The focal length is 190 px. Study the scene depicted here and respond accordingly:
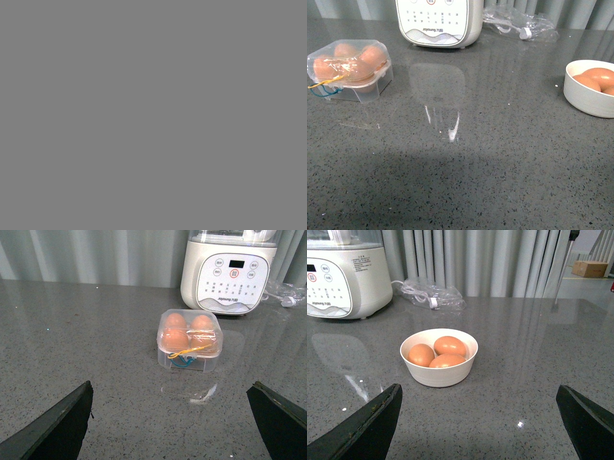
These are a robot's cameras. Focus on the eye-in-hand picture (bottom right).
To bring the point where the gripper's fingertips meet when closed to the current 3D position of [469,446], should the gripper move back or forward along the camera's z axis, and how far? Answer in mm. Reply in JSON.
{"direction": "forward", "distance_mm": 106}

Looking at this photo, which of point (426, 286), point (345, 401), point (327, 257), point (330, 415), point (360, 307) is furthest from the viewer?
point (426, 286)

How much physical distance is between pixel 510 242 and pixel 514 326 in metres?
0.312

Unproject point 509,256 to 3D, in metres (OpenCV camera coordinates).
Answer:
(0.163, -0.306, 0.635)

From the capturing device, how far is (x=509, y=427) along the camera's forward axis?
227 mm

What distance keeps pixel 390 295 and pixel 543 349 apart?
45.4 centimetres

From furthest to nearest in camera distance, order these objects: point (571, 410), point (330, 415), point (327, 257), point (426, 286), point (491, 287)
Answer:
1. point (491, 287)
2. point (426, 286)
3. point (327, 257)
4. point (330, 415)
5. point (571, 410)

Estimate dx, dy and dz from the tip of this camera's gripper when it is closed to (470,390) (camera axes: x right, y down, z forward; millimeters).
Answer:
(6, 41, 179)

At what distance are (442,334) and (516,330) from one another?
206 millimetres

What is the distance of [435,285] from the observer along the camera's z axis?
2.084 ft

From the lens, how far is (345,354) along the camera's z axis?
0.359 metres

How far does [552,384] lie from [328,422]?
0.312 meters

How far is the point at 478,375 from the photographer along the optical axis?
0.309 m

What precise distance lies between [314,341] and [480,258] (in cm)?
54.1

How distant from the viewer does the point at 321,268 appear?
403 mm

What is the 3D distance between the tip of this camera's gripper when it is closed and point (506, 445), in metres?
0.143

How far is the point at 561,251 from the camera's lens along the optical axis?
2.044 ft

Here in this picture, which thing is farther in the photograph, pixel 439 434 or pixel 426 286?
pixel 426 286

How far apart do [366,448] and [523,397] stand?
23.6cm

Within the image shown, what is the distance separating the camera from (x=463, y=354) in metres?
0.317

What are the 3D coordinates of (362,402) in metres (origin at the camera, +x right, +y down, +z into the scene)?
(-0.134, 0.075, 0.257)

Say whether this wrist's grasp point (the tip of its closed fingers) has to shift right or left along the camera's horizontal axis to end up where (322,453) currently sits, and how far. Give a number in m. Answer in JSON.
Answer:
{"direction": "left", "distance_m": 0.049}

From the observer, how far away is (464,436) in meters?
0.217

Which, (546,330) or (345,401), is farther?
(546,330)

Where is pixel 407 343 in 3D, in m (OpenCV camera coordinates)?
(-0.086, -0.007, 0.307)

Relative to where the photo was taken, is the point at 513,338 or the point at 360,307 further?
the point at 360,307

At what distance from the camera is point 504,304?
633mm
